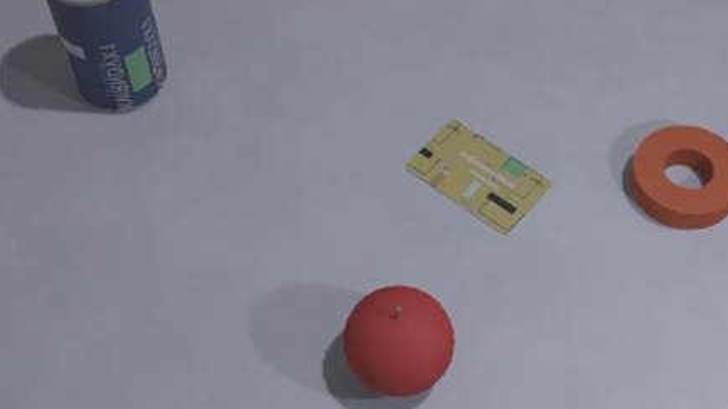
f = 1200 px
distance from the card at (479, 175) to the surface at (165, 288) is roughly 0.222 metres
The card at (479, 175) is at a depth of 0.814 metres.
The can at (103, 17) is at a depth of 0.766 metres.
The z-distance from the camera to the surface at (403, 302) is 0.696 metres.
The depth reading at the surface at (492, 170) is 0.816 metres.
